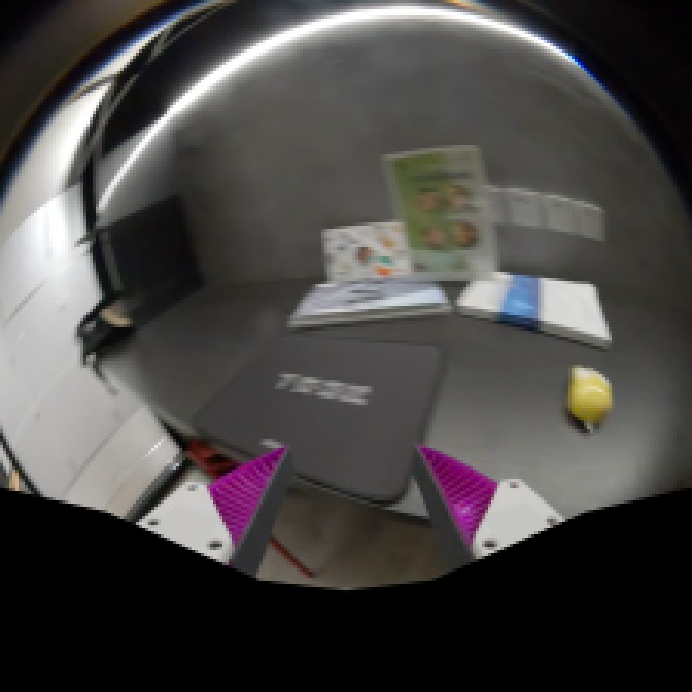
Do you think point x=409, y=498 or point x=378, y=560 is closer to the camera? point x=409, y=498
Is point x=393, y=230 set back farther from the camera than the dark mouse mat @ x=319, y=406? yes
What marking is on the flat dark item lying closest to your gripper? Pale block lettering
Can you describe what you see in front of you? A dark desk against a grey wall holds a flat dark mat-like item, some stacked papers or booklets, two upright printed cards and a small yellow object, with my gripper's two fingers in front.
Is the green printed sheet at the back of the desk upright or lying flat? Upright
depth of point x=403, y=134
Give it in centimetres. 49.8 cm
